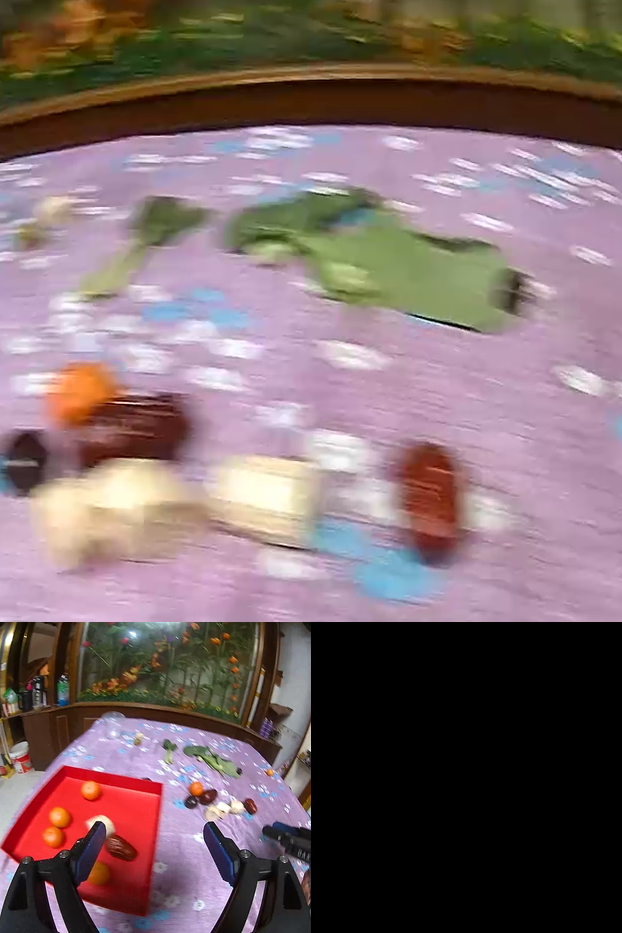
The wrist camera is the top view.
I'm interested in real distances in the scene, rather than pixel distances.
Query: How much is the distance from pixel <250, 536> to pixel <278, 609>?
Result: Somewhere around 0.031 metres.
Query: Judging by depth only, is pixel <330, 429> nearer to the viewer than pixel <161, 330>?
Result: yes
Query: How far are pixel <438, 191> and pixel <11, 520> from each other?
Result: Roughly 0.418 metres in a straight line.
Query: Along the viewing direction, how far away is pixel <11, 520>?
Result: It's roughly 0.219 metres from the lens.
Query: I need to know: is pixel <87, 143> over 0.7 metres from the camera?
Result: yes
